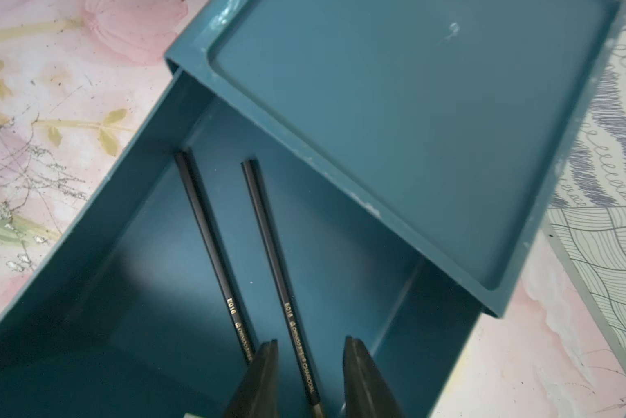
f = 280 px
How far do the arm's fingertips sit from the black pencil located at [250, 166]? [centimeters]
About 11.0 centimetres
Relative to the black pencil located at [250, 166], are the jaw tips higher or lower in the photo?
Lower
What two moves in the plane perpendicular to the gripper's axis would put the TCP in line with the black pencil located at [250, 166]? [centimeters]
Left by 3.7 centimetres, up by 2.8 centimetres
